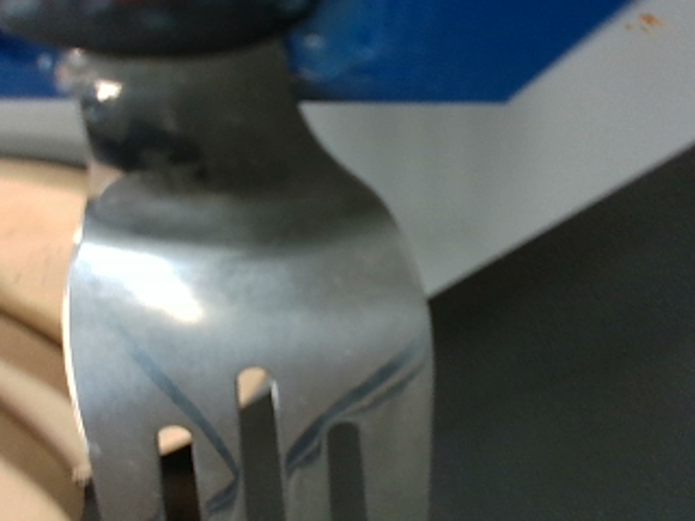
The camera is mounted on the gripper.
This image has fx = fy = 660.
1. Looking at this photo, what's the depth of pixel (641, 476)? Use a full sentence.
By my estimate, pixel (641, 476) is 28.1 cm from the camera.
2. Looking at this photo, what's the depth of pixel (515, 333)? Use a full sentence.
By my estimate, pixel (515, 333) is 36.8 cm from the camera.
3. Looking at this photo, what's the depth of pixel (489, 131)? Use a full sentence.
By my estimate, pixel (489, 131) is 17.0 cm from the camera.
